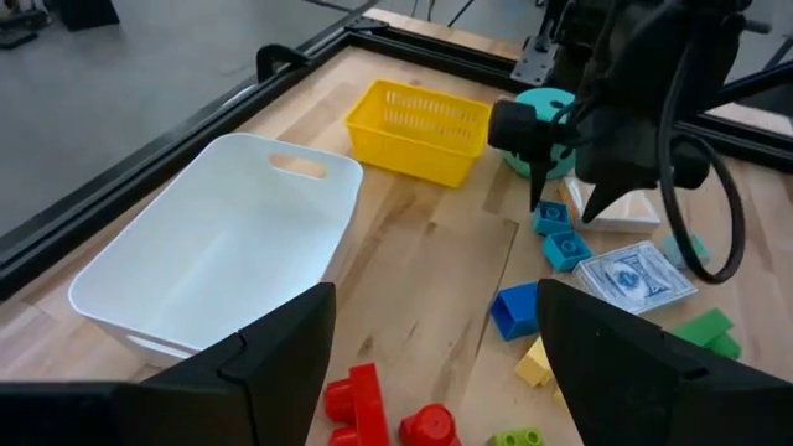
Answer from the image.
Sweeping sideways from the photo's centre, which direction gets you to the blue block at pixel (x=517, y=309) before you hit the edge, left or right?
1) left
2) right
2)
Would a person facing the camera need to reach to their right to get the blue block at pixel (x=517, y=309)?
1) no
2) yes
1)
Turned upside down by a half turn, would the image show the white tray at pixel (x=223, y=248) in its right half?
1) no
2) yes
2)
